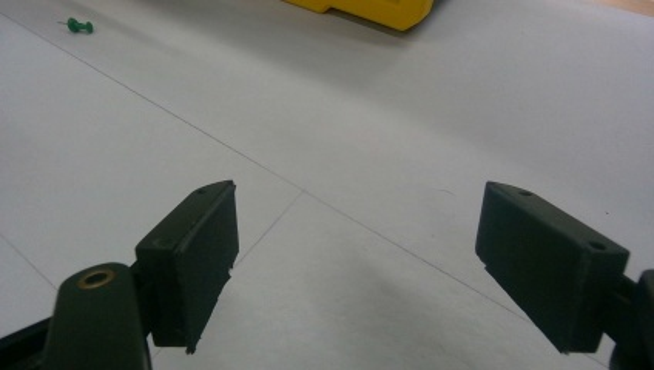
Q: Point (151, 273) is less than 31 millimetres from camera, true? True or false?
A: false
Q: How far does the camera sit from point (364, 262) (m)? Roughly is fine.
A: Close to 0.14 metres.
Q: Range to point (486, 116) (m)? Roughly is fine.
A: The camera is 0.19 metres from point (486, 116).
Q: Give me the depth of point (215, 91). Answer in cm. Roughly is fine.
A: Roughly 20 centimetres from the viewpoint.
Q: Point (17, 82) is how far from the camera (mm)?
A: 197 millimetres or so.
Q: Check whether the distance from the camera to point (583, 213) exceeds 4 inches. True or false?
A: true
